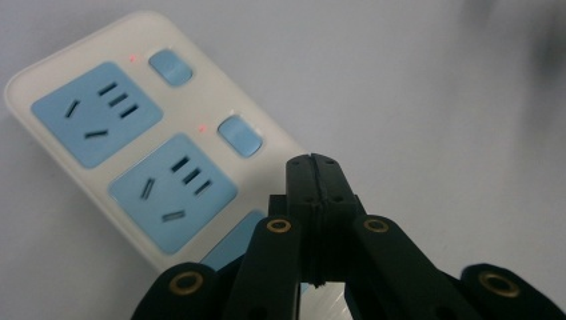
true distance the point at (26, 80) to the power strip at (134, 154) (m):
0.049
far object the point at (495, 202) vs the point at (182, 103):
point at (495, 202)
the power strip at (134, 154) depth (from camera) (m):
0.107
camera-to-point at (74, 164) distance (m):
0.101
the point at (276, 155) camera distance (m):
0.121
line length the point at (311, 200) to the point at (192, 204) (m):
0.049
